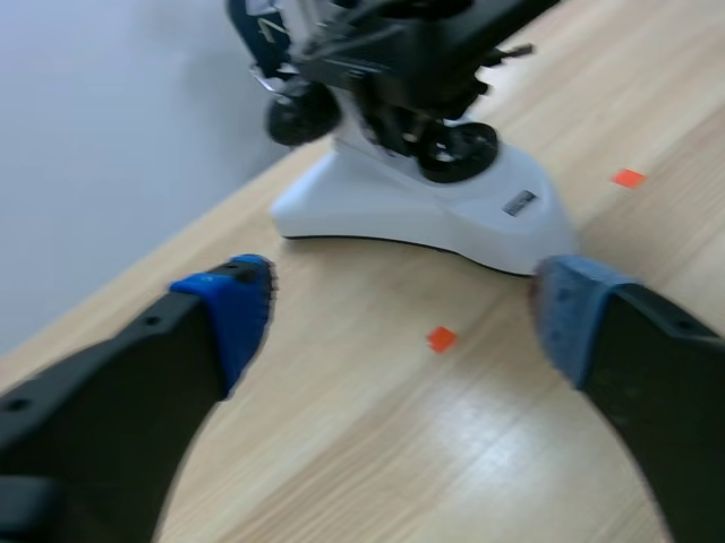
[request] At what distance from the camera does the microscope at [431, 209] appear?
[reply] 349 millimetres.
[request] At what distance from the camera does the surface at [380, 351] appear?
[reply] 348 millimetres.
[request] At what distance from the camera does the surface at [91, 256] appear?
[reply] 1178 millimetres.
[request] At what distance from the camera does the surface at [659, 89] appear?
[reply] 437 millimetres.
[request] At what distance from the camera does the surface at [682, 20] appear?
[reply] 503 millimetres.
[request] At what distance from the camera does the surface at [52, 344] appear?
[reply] 517 millimetres.
